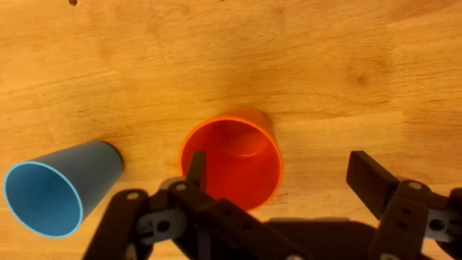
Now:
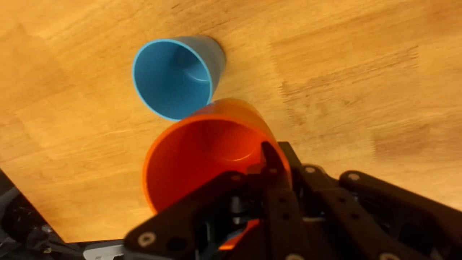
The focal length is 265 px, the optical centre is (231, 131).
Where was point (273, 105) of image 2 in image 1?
hidden
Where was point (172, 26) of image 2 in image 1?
[77, 126]
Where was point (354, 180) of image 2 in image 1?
on the gripper
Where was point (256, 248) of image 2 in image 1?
on the gripper
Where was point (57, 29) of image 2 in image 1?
out of view
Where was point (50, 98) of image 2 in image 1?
out of view
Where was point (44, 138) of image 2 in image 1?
out of view
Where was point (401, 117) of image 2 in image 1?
hidden
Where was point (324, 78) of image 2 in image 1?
hidden
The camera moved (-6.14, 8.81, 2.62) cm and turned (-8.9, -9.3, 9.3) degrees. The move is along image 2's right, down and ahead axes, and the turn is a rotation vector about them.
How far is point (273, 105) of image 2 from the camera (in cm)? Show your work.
Same point in image 1: hidden, so can't triangulate
Depth ≈ 31.1 cm
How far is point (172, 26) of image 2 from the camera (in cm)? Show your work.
Same point in image 1: (77, 126)
Lens distortion: small
Corrected for the turn = (77, 126) rotated by (8.9, 9.3, -9.3) degrees = (127, 107)
Disparity in y = 107 - 26 = 81 px
Pixels from centre = 107 - 131 = -24 px
Depth = (focal length * move down - pixels from centre * move ahead) / disparity = (265 * 8.81 - (-24) * 2.62) / 81 = (2334.65 - (-62.88)) / 81 = 2397.53 / 81 = 29.6 cm
